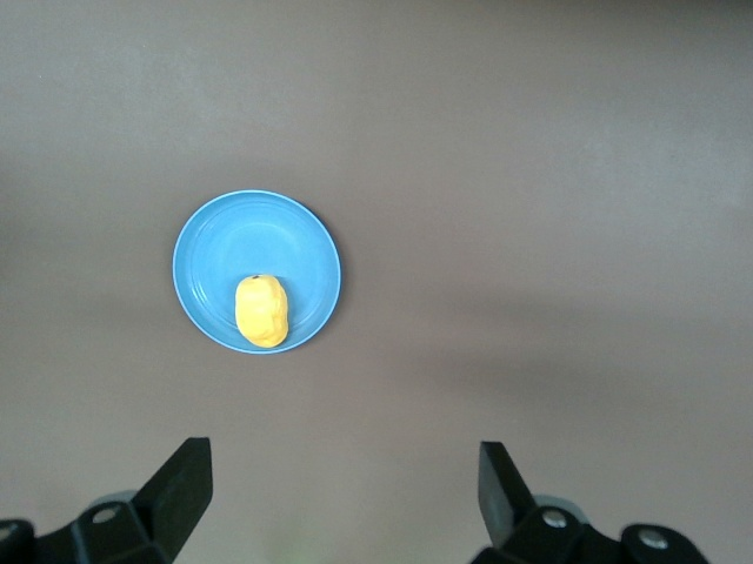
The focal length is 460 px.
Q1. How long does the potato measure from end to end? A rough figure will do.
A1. about 86 millimeters

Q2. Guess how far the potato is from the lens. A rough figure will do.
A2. about 520 millimeters

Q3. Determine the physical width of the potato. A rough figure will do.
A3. about 59 millimeters

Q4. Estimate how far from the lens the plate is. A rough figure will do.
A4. about 548 millimeters

